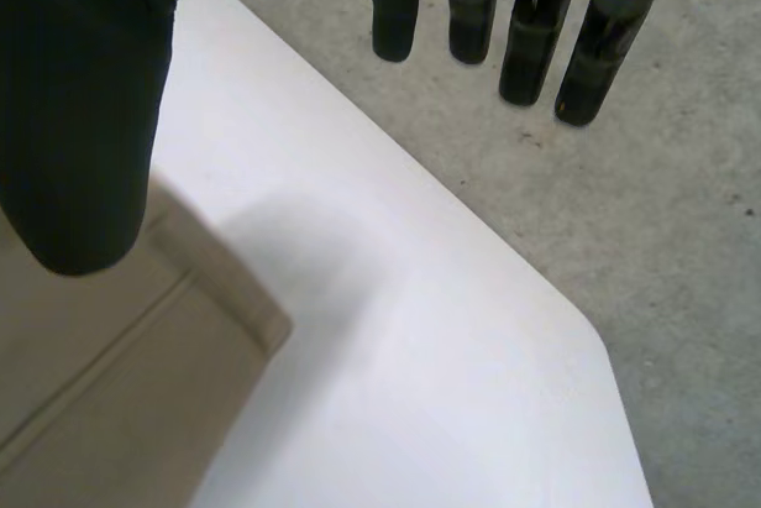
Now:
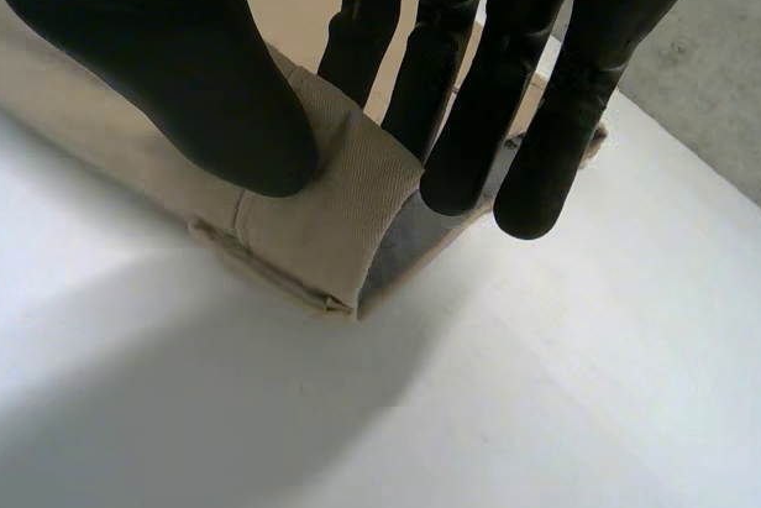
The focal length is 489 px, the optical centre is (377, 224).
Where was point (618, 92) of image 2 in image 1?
[322, 78]
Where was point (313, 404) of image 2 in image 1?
out of view
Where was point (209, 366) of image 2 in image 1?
out of view
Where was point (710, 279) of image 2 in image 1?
[362, 305]
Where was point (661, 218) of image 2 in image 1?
[316, 229]
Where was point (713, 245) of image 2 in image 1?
[383, 255]
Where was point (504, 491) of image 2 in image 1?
out of view
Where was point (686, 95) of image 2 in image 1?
[388, 85]
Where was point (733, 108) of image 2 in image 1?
[430, 99]
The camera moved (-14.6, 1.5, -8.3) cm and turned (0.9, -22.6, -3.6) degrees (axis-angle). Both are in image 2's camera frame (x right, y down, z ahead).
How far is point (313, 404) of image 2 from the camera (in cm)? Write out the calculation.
Match in image 1: out of view, so can't triangulate
Depth: about 15.2 cm
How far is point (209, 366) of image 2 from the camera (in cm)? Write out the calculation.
Match in image 1: out of view, so can't triangulate
Depth: about 14.5 cm
